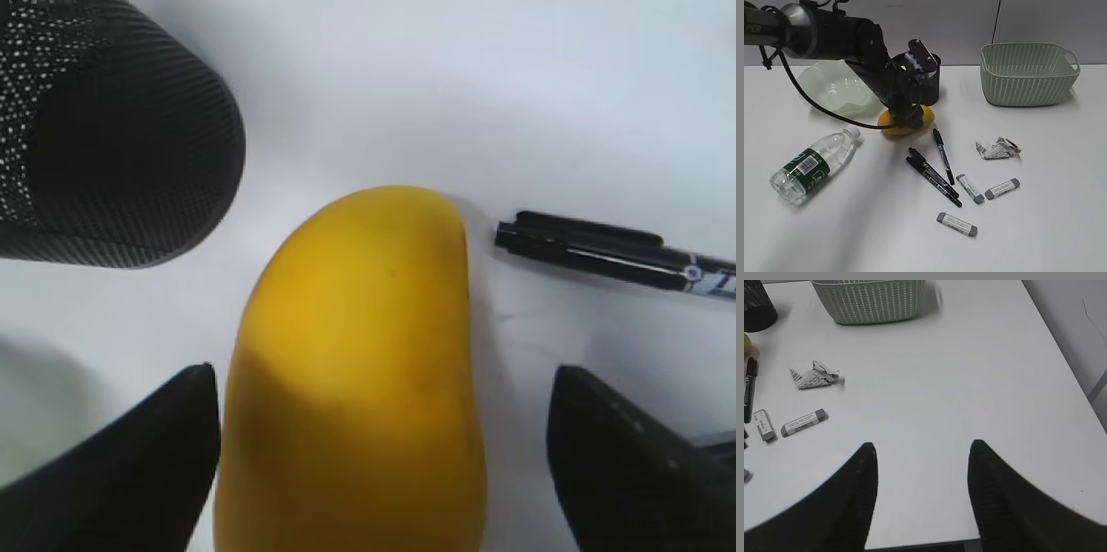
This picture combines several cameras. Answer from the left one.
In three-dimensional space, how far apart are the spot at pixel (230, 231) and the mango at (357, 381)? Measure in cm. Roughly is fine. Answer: 10 cm
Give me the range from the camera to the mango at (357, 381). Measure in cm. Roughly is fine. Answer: 10 cm
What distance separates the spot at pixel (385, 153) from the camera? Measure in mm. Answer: 180 mm
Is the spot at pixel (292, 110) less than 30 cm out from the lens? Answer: Yes
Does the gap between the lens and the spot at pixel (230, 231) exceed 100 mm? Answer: Yes
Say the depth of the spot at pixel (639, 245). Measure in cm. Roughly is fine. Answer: 16 cm
